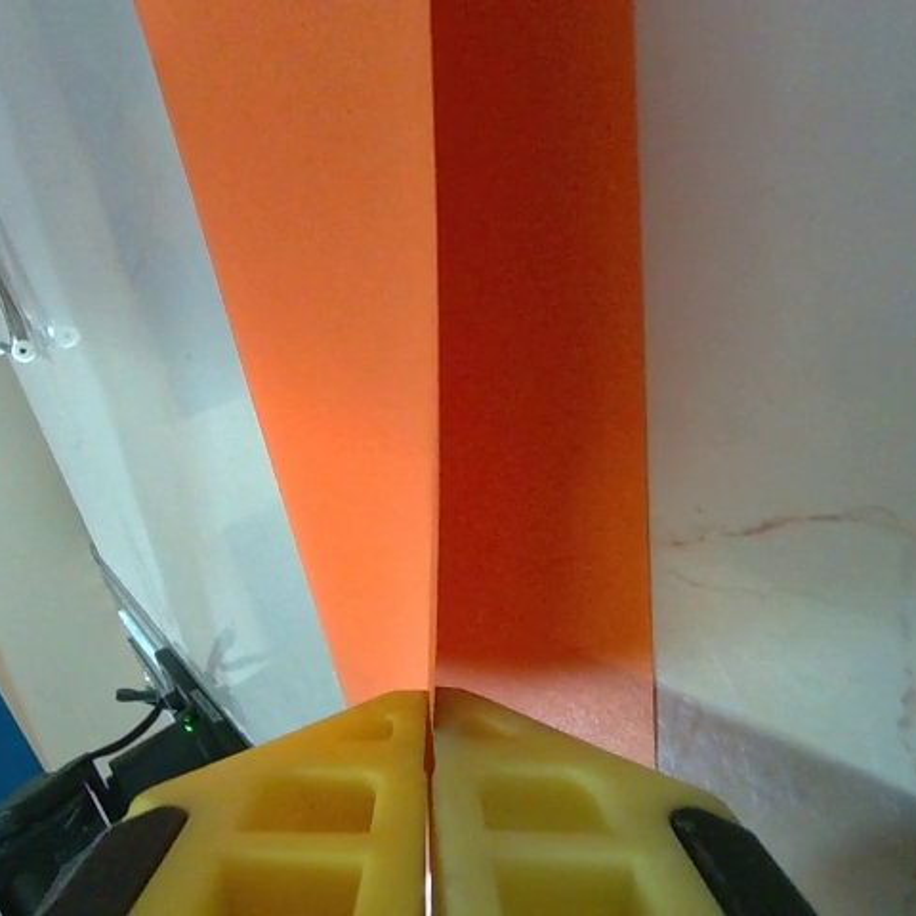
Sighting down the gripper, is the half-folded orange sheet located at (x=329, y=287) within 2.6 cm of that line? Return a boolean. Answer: false
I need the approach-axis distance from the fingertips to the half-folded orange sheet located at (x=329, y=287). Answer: approx. 3.3 cm
